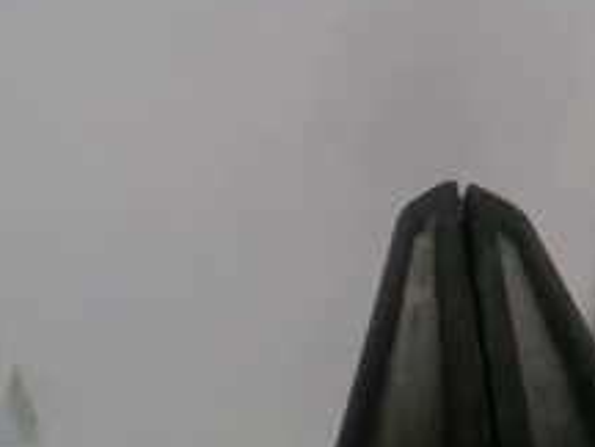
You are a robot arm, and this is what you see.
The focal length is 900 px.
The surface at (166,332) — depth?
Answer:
32.7 in
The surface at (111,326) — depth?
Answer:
32.7 in
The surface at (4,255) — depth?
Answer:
30.8 in
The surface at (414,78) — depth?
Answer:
26.1 in
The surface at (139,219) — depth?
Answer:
29.7 in
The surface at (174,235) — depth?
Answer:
30.0 in
